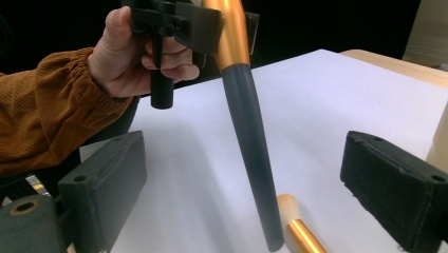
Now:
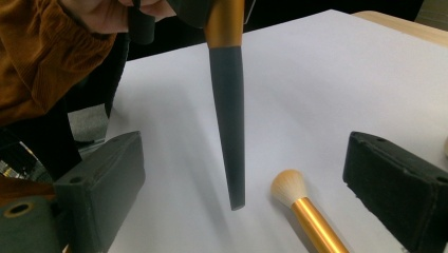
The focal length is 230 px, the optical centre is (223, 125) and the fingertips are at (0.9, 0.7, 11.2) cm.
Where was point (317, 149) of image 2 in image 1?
[311, 175]
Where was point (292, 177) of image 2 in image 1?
[286, 201]
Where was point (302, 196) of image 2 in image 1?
[296, 218]
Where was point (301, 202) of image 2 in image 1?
[295, 224]
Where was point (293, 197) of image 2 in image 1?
[287, 219]
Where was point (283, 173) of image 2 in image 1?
[278, 197]
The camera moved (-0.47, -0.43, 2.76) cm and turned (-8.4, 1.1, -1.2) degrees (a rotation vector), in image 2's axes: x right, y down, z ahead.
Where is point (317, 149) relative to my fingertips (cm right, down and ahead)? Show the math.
In image 1: (311, 175)
Lens distortion: small
Corrected for the turn = (311, 175) rotated by (8.4, -1.1, 1.2) degrees = (303, 142)
Disparity in x = 303 − 317 = -14 px
Pixels from centre = 303 − 223 = 80 px
Depth = (focal length × move right − pixels from centre × move ahead) / disparity = (230 × (-0.47) − 80 × 2.76) / (-14) = (-108.1 − 220.8) / (-14) = -328.9 / (-14) = 23.5 cm
Right of the camera = (x − centre x) × depth / focal length = (317 − 223) × 23.5 / 230 = 9.6 cm
Down from the camera = (y − centre y) × depth / focal length = (149 − 125) × 23.5 / 230 = 2.5 cm
From the fingertips = (right, down, depth) − fingertips = (9.6, 2.5, 23.5) − (0.9, 0.7, 11.2) = (8.7, 1.8, 12.3) cm
If I closed now, would that point be between the fingertips? no
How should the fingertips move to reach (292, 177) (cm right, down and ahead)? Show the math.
In image 1: (286, 201)
Lens distortion: small
Corrected for the turn = (286, 201) rotated by (8.4, -1.1, 1.2) degrees = (278, 166)
Disparity in x = 278 − 292 = -14 px
Pixels from centre = 278 − 223 = 55 px
Depth = (focal length × move right − pixels from centre × move ahead) / disparity = (230 × (-0.47) − 55 × 2.76) / (-14) = (-108.1 − 151.8) / (-14) = -259.9 / (-14) = 18.6 cm
Right of the camera = (x − centre x) × depth / focal length = (292 − 223) × 18.6 / 230 = 5.6 cm
Down from the camera = (y − centre y) × depth / focal length = (177 − 125) × 18.6 / 230 = 4.2 cm
From the fingertips = (right, down, depth) − fingertips = (5.6, 4.2, 18.6) − (0.9, 0.7, 11.2) = (4.7, 3.5, 7.4) cm
If I closed now, would that point be between the fingertips? no
